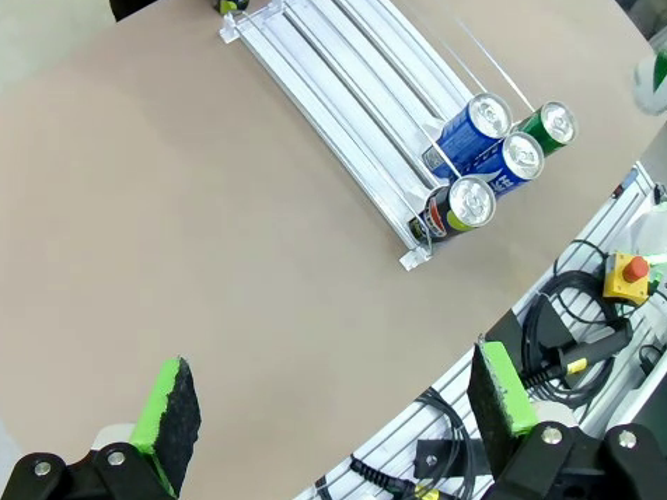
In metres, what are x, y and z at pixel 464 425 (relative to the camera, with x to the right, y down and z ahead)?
(0.196, 0.258, 0.706)

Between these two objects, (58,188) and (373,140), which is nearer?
(58,188)

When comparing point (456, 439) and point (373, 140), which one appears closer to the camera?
point (373, 140)

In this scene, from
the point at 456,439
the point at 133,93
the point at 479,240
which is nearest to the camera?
the point at 133,93

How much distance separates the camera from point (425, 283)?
604 mm

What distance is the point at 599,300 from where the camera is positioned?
0.831 meters

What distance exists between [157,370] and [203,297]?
96 mm

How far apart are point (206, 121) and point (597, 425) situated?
80.9 cm

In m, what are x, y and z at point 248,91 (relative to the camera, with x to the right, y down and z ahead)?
(-0.102, -0.193, 0.594)

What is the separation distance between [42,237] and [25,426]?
0.218m

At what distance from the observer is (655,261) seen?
80.5 cm

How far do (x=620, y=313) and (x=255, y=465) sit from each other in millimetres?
679

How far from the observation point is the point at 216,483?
0.510 m

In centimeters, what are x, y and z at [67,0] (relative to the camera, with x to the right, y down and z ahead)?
(-91.2, -86.3, 144.2)

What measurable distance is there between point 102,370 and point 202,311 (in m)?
0.130

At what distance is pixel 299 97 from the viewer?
1.967 feet

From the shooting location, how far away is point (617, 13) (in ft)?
2.615

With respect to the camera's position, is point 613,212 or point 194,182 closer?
point 194,182

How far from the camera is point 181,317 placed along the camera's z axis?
0.532 metres

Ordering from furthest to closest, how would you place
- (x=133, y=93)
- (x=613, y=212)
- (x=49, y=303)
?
(x=613, y=212)
(x=133, y=93)
(x=49, y=303)

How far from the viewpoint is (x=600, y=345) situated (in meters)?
0.761

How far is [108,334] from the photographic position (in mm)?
511

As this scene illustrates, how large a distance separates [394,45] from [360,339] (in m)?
0.388
